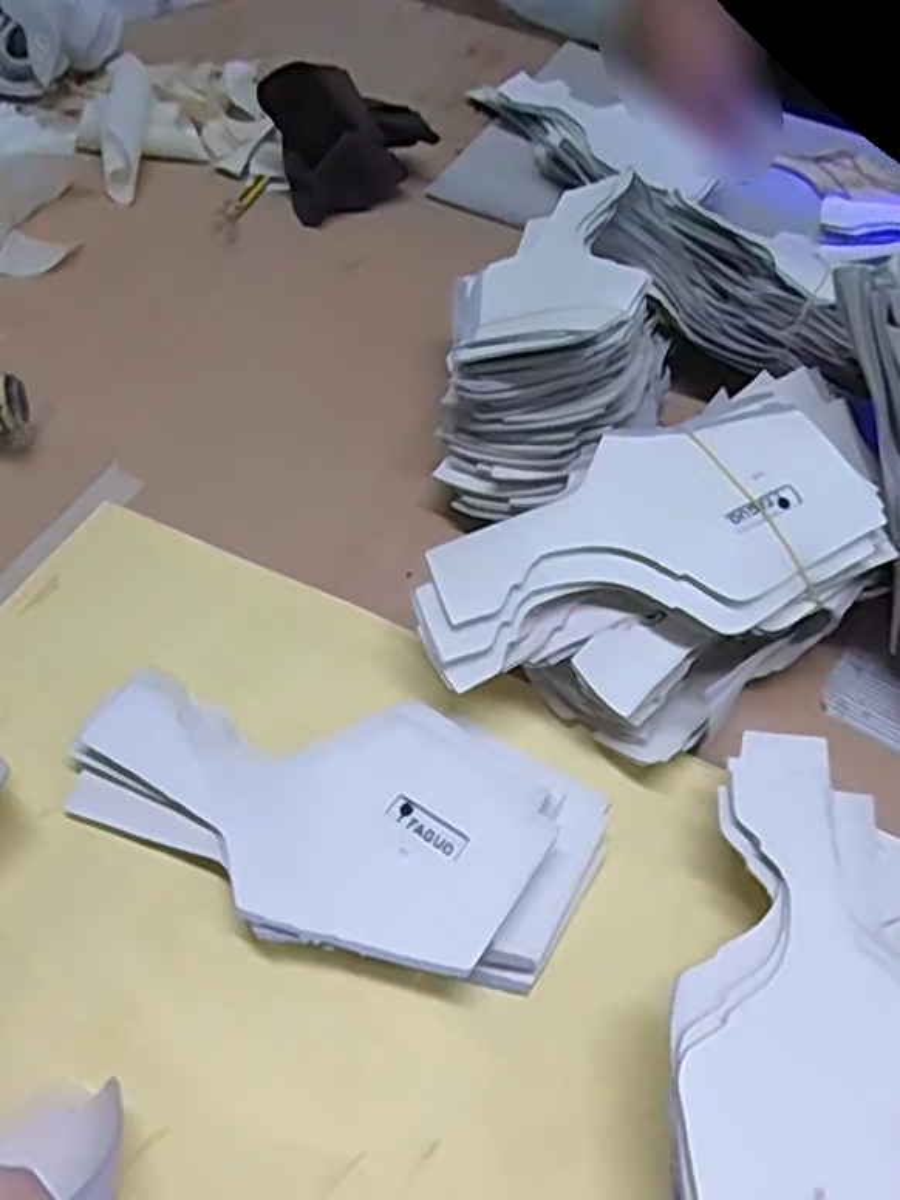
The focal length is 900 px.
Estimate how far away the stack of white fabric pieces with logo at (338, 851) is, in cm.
37.6
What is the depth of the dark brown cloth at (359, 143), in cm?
64.5
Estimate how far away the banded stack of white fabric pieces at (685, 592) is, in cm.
42.4
